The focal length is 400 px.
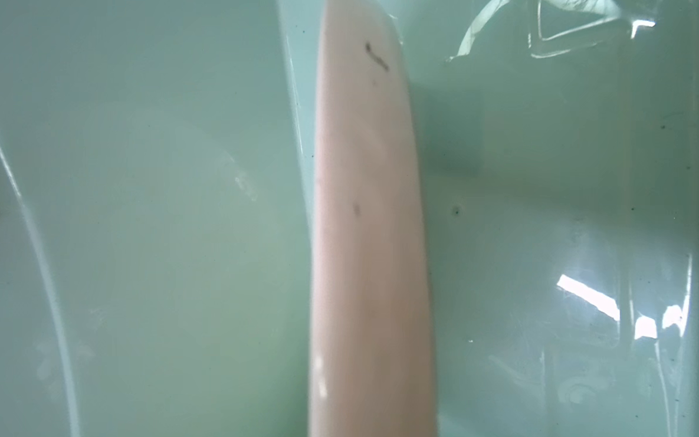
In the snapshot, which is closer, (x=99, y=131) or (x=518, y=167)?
(x=99, y=131)

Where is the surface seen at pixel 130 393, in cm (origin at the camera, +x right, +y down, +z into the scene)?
(-7.3, 5.5, 13.6)

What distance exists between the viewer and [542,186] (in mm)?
155

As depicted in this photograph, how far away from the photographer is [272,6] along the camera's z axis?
161mm

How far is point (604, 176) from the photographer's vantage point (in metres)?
0.149

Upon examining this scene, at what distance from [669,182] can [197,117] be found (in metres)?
0.177

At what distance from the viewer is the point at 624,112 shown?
14.4cm

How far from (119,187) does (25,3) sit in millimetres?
55

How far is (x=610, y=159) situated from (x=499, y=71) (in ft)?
0.175

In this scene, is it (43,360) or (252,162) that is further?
(252,162)

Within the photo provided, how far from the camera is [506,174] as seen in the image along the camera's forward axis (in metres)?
0.136

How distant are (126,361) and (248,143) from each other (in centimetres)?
8.4

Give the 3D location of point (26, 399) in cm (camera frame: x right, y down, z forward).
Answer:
(-9.4, 4.9, 12.1)

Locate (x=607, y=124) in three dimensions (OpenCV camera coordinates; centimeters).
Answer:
(9.9, -3.3, 14.5)

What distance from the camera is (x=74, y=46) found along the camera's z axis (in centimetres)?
12.3

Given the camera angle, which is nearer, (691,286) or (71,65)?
(71,65)

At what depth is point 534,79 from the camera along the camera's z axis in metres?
0.152

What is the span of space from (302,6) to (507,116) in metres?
0.089

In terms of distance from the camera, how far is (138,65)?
134 millimetres

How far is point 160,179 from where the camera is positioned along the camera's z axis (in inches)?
5.61

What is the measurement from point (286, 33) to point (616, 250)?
0.156 meters
